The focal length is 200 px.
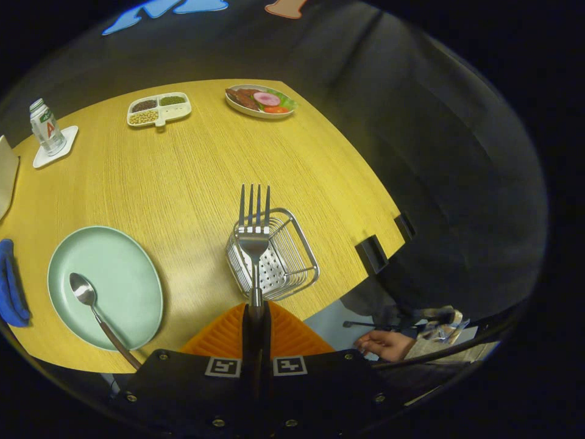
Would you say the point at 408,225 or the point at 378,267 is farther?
the point at 408,225

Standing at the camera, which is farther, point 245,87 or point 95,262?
point 245,87

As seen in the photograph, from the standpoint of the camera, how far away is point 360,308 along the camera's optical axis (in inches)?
46.92

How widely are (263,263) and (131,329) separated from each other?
22.9 cm

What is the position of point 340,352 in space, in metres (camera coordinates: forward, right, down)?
(0.068, 0.026, 0.069)

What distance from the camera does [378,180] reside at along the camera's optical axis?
0.542 m

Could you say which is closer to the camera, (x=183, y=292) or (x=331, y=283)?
(x=183, y=292)

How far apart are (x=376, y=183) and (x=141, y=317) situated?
2.061 ft

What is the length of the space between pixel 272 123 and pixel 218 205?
1.039 ft

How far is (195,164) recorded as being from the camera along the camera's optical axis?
31.4 centimetres

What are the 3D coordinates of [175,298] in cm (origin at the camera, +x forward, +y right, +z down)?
(21.0, -15.4, 12.4)

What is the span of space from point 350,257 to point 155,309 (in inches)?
13.49

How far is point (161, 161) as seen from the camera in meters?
0.287

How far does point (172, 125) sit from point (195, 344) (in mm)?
466

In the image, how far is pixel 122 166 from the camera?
24.4 centimetres

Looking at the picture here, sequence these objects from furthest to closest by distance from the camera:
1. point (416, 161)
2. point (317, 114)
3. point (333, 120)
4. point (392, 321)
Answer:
point (392, 321) > point (333, 120) > point (317, 114) > point (416, 161)

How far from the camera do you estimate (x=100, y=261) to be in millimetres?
166

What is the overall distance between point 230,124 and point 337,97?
474 mm

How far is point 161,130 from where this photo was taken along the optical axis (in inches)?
12.31

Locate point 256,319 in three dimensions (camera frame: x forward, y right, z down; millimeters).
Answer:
(113, -21, 76)

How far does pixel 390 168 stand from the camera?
52.3cm

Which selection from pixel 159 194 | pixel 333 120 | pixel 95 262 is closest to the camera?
pixel 95 262

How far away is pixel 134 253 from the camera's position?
0.631ft
